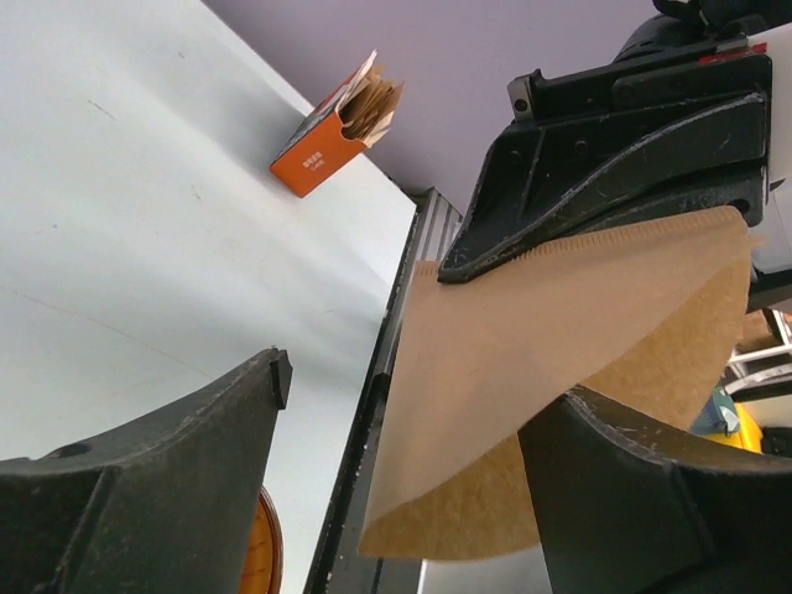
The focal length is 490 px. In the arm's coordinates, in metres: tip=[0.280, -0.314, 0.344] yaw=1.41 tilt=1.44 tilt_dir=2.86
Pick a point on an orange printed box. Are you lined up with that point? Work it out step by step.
Orange printed box: at (324, 142)
Where the gripper would land if lowered straight down: (101, 484)
Gap right in the picture ≈ 0.105 m
Gap up in the picture ≈ 0.364 m
Picture right, in the arm's axes = (cos(yaw), sin(yaw)) = (cos(1.41), sin(1.41)) = (0.160, 0.987)
Picture up, in the arm's axes = (-sin(yaw), cos(yaw)) = (-0.987, 0.160)
Move = gap right * picture right + gap up * picture up = 0.105 * (0.160, 0.987) + 0.364 * (-0.987, 0.160) = (-0.342, 0.162) m
Target = tip + move = (0.280, -0.314) + (-0.342, 0.162) = (-0.062, -0.152) m
Distance to move = sqrt((-0.342)^2 + 0.162^2) = 0.378 m
Lined up (within 0.02 m)? 0.378 >= 0.02, so no
